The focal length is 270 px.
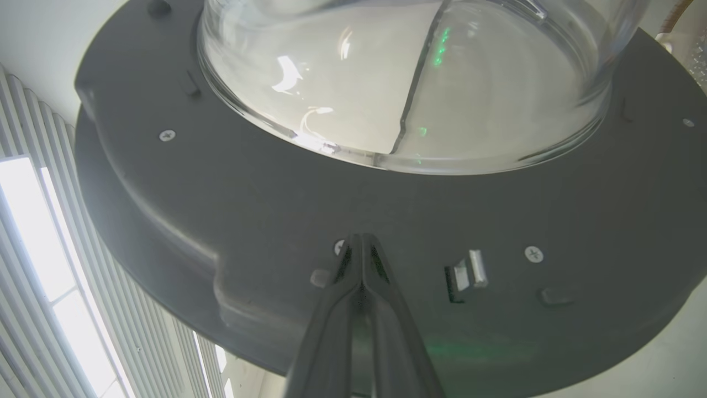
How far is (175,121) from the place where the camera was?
13.3cm

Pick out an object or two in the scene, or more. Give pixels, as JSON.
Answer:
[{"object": "latch", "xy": [467, 274]}]

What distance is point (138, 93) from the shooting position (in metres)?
0.139

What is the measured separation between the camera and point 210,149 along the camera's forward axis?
0.125m

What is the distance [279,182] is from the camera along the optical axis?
11.9 cm

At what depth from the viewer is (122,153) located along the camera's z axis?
120 mm

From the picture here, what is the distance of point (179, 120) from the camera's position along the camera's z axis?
0.133 m

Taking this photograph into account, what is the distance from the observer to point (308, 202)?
114mm

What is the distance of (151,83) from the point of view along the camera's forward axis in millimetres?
143
